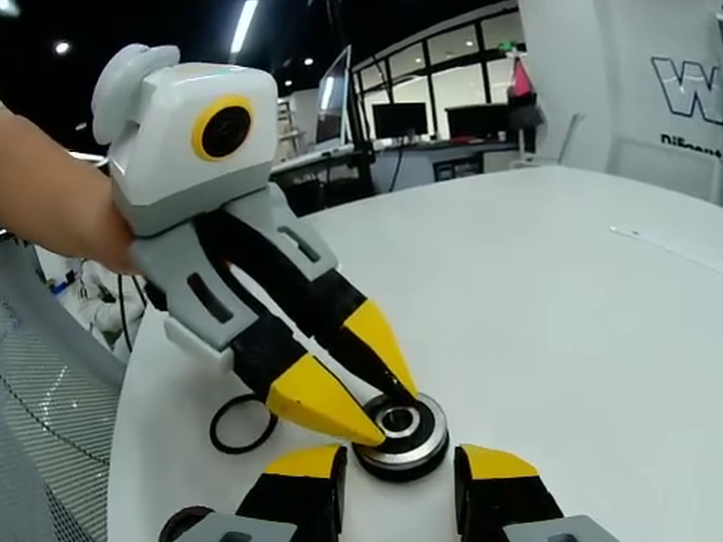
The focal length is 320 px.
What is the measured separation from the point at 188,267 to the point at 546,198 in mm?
559

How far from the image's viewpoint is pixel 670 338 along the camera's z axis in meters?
0.137

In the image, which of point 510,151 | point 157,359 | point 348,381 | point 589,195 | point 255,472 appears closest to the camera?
point 255,472

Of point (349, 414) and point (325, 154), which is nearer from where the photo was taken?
point (349, 414)

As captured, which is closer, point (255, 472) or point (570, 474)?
point (570, 474)

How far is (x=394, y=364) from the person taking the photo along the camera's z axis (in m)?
0.130

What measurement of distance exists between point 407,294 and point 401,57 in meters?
4.635

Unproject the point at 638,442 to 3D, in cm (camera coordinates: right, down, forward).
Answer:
(13.0, 8.2, 8.9)

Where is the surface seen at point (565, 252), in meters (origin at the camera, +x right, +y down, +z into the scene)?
(0.213, -0.023, 0.281)

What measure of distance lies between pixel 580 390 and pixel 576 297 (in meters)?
0.104

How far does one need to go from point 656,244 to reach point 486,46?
3.585m

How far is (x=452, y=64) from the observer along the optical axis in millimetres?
3146

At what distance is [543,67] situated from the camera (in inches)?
65.09

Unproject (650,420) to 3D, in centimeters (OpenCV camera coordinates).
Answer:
(14.5, 7.6, 9.5)

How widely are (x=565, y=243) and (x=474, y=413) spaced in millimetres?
259

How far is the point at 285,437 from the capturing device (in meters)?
0.144

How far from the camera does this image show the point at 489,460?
0.080 m

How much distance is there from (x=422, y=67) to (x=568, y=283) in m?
4.321

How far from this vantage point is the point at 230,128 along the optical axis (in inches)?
4.01

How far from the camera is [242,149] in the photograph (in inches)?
4.43

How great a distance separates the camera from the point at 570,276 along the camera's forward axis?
0.778ft

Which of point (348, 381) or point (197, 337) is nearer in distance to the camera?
point (197, 337)

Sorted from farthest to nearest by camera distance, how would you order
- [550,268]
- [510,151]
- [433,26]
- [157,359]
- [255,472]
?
[433,26] > [510,151] > [550,268] > [157,359] > [255,472]
